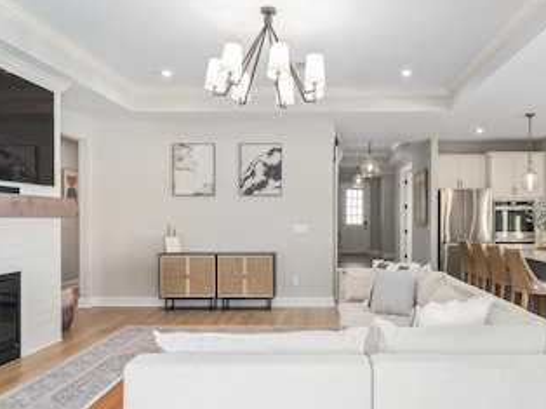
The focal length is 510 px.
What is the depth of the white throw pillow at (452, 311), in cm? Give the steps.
Endpoints: (414, 315), (490, 309)
Real size ≈ 38.2 cm
Size in pixels = sqrt((490 - 414)^2 + (315 - 309)^2) = 76 px
Distance from the camera = focal length * real size / size in pixels = 510 * 38.2 / 76 = 256.3 cm
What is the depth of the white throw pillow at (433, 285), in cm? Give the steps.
Endpoints: (430, 267), (420, 305)
Real size ≈ 32.4 cm
Size in pixels = sqrt((430 - 420)^2 + (305 - 267)^2) = 39 px
Distance from the camera = focal length * real size / size in pixels = 510 * 32.4 / 39 = 423.7 cm
